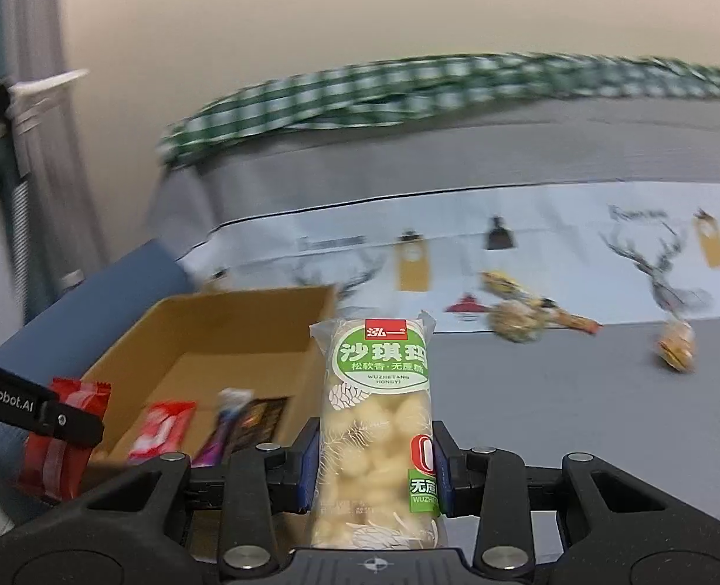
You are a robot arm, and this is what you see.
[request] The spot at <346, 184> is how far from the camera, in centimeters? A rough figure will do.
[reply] 84 cm.
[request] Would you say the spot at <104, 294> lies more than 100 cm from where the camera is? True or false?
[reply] false
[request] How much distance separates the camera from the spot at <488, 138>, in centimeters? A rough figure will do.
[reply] It's roughly 78 cm from the lens.
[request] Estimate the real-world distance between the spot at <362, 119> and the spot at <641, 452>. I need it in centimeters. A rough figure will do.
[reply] That's roughly 71 cm.
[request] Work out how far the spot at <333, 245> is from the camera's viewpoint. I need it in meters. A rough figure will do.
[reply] Looks like 0.85 m.
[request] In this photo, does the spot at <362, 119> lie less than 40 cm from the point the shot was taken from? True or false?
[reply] false
